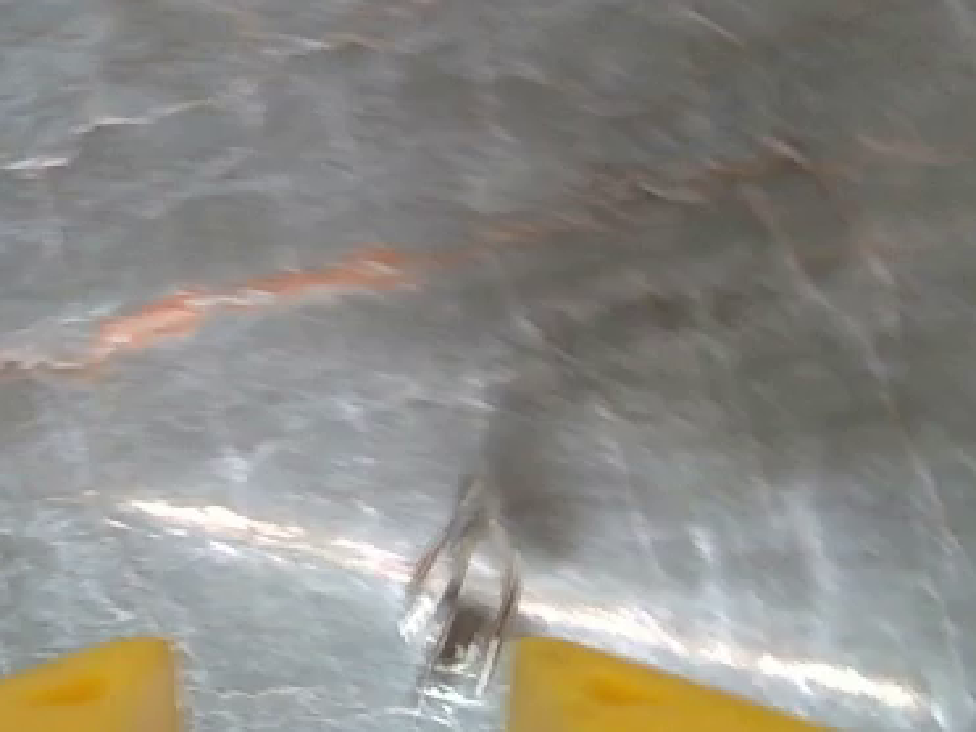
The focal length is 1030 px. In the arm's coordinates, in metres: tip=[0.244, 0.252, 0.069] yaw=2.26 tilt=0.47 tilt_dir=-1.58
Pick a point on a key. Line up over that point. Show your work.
Key: at (464, 596)
Where the gripper would land: (488, 490)
Offset right in the image ≈ -0.003 m
Offset up in the image ≈ -0.017 m
Image right, in the arm's axes = (cos(yaw), sin(yaw)) = (cos(2.26), sin(2.26)) = (-0.636, 0.772)
Image up, in the arm's axes = (-sin(yaw), cos(yaw)) = (-0.772, -0.636)
Move = offset right × image right + offset up × image up = -0.003 × (-0.636, 0.772) + (-0.017) × (-0.772, -0.636) = (0.015, 0.008) m
New position = tip + move = (0.244, 0.252) + (0.015, 0.008) = (0.259, 0.260) m
Length of the move = √(0.015² + 0.008²) = 0.017 m
Lined up to begin with (within 0.02 m)? 0.017 < 0.02, so yes
